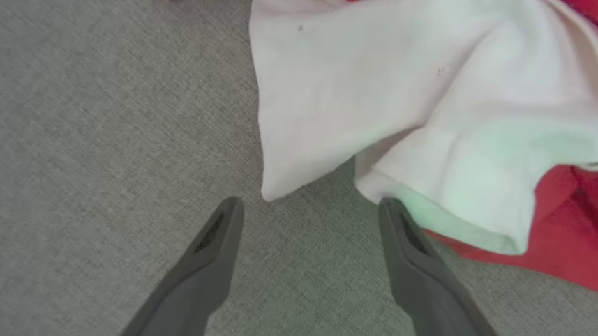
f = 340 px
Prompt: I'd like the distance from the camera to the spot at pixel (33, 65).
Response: Around 12.9cm.

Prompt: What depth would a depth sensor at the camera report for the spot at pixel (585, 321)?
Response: The depth is 14.9cm.

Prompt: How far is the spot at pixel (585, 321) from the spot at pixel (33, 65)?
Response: approx 25.4cm

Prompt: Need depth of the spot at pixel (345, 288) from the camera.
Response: Roughly 13.9cm from the viewpoint.

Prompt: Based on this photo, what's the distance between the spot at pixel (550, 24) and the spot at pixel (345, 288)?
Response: It's about 11.1cm.

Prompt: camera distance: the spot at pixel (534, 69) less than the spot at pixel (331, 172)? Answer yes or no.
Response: yes

